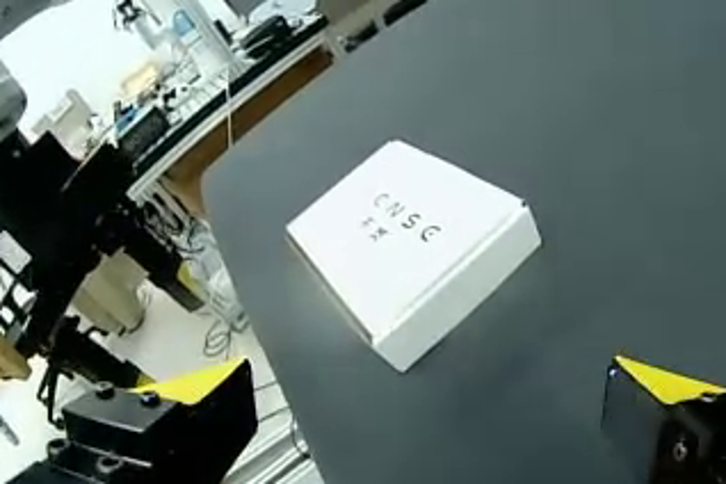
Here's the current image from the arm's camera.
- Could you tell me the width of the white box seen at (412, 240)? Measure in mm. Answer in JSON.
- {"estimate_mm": 136}
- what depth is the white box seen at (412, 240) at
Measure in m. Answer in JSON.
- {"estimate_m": 0.342}
